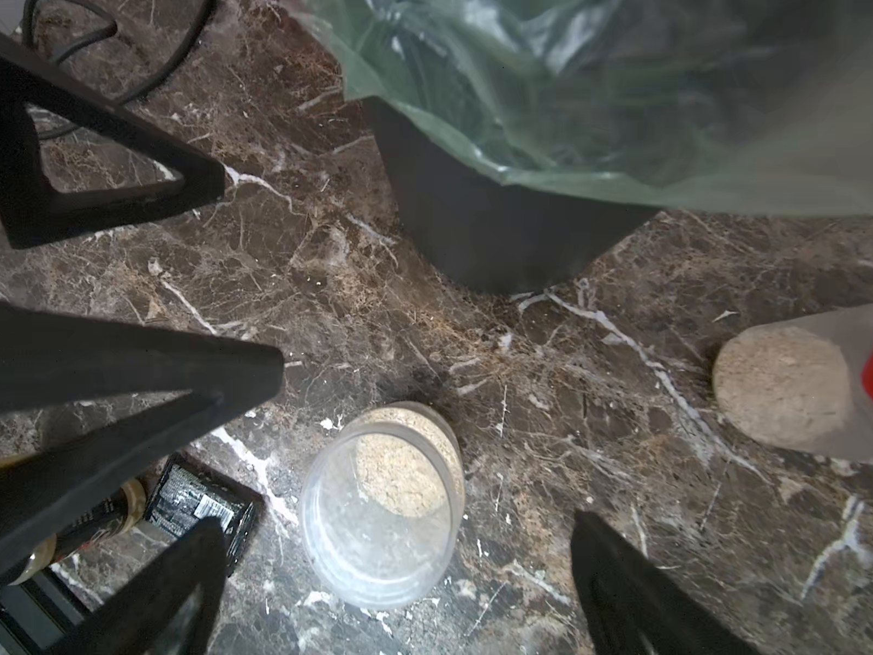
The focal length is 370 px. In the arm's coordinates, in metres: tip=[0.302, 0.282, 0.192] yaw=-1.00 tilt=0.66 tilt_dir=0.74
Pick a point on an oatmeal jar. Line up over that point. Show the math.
Oatmeal jar: at (382, 496)
Spot straight below the gripper: (416, 487)
Error right in the picture ≈ -0.014 m
Error up in the picture ≈ -0.004 m
Picture right, in the arm's axes = (cos(yaw), sin(yaw)) = (cos(-1.00), sin(-1.00)) = (0.540, -0.841)
Picture up, in the arm's axes = (-sin(yaw), cos(yaw)) = (0.841, 0.540)
Move = error right * picture right + error up * picture up = -0.014 * (0.540, -0.841) + (-0.004) * (0.841, 0.540) = (-0.011, 0.010) m
Target = tip + move = (0.302, 0.282) + (-0.011, 0.010) = (0.291, 0.292) m
Distance to move = sqrt((-0.011)^2 + 0.010^2) = 0.015 m
Lined up before the move (within 0.02 m)? 0.015 < 0.02, so yes
